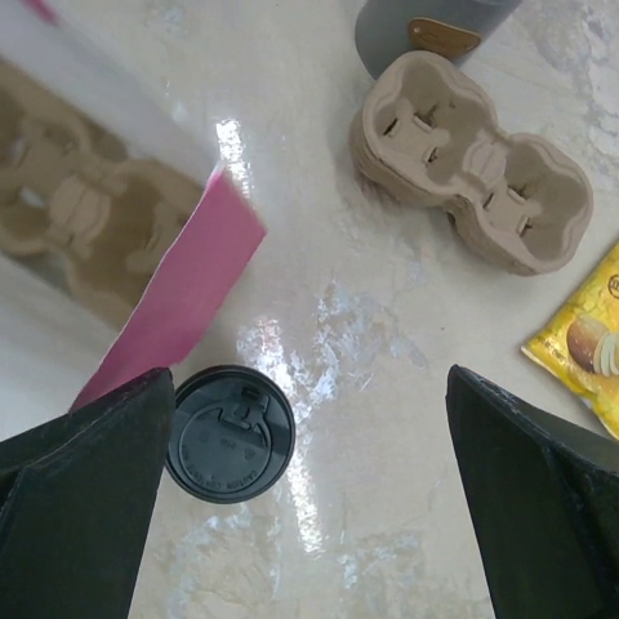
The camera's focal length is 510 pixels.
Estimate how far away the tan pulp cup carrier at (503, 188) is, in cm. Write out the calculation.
True size ≈ 21.3 cm
Endpoints: (370, 93), (578, 241)
Size in pixels = √((578 - 370)² + (241 - 93)²) = 255 px
Distance from the camera = focal length · true size / size in pixels = 510 · 21.3 / 255 = 42.6 cm
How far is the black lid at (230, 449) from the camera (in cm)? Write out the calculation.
True size ≈ 8.6 cm
Endpoints: (222, 502), (243, 368)
Size in pixels = √((243 - 222)² + (502 - 368)²) = 136 px
Distance from the camera = focal length · true size / size in pixels = 510 · 8.6 / 136 = 32.2 cm
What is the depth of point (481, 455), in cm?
12.0
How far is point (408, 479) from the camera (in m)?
0.454
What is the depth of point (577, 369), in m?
0.468
